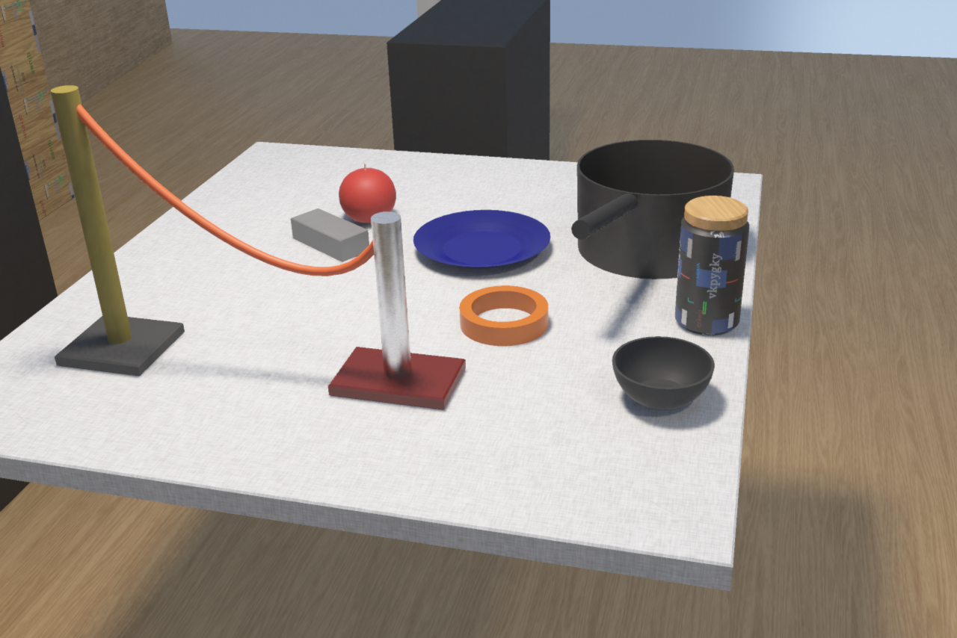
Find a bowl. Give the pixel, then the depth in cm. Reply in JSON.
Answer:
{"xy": [662, 370], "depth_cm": 112.3}

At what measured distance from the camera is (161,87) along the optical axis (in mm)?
5268

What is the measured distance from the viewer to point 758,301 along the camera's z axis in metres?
3.14

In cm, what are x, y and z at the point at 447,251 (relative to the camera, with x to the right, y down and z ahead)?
(-4.1, -9.0, 141.3)

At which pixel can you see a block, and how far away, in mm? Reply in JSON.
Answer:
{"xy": [330, 234], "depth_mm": 1402}

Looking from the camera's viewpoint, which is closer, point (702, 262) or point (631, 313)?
point (702, 262)

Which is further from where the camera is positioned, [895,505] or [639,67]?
[639,67]

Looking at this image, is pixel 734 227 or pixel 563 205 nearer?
pixel 734 227

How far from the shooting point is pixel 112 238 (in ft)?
12.05

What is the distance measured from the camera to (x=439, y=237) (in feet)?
4.73

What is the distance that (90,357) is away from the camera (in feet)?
3.85

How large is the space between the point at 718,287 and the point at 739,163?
311.1cm

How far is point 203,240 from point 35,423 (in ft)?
1.48

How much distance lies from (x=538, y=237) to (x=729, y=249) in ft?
1.09

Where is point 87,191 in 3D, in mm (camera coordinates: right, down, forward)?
(-410, -134, 1110)

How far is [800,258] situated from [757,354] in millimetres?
643

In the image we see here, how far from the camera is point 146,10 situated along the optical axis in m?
5.71

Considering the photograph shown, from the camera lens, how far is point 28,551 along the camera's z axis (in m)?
2.25

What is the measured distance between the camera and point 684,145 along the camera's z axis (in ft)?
4.70
